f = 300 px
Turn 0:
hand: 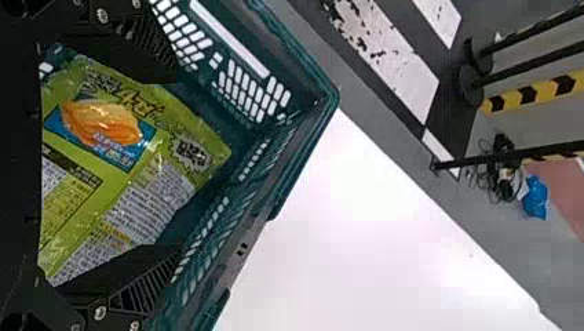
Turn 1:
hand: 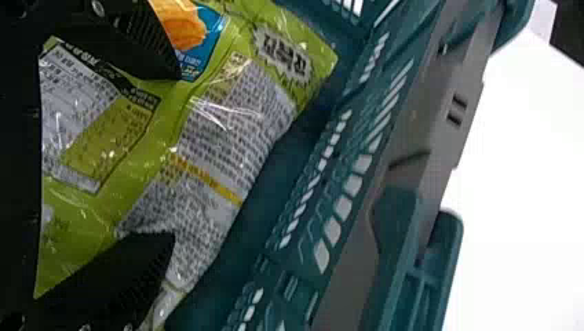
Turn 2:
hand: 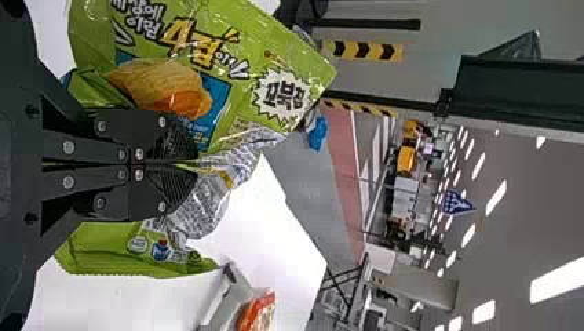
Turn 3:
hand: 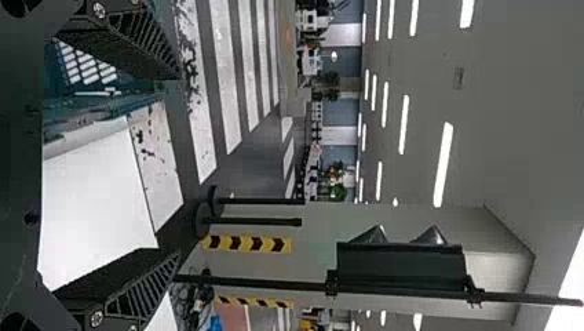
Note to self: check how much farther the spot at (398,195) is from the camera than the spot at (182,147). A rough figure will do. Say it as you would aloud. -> four hundred thirty-one centimetres
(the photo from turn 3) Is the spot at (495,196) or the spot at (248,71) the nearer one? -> the spot at (495,196)
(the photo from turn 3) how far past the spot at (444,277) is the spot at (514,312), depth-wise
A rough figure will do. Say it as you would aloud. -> eighty-seven centimetres
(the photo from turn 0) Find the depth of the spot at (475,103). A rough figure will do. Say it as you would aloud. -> two hundred fifteen centimetres
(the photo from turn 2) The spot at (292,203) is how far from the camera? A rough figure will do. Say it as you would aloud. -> three hundred seventeen centimetres
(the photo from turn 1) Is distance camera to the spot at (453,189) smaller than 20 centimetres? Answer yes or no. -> no
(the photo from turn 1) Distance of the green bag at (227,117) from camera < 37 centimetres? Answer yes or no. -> yes
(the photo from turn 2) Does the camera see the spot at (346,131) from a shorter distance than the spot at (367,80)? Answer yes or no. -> no
